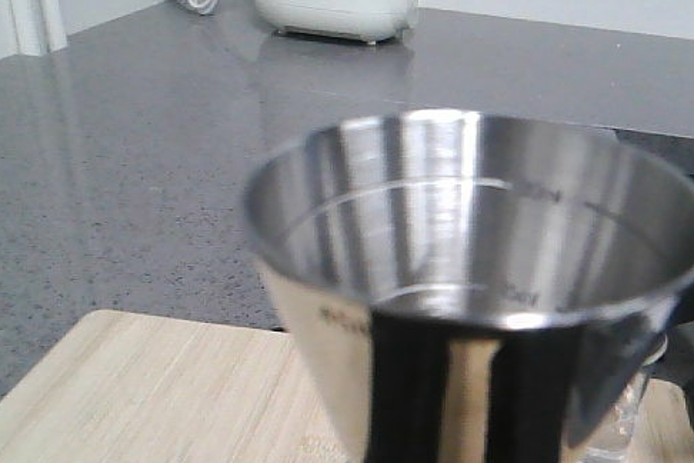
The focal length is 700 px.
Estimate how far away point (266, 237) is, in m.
0.07
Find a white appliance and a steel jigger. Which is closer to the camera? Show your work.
White appliance: pixel (336, 0), depth ≈ 89.7 cm
Steel jigger: pixel (479, 262), depth ≈ 10.1 cm
Comparison: 10.1 < 89.7
Closer: steel jigger
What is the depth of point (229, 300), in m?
0.38
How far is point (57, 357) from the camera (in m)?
0.29
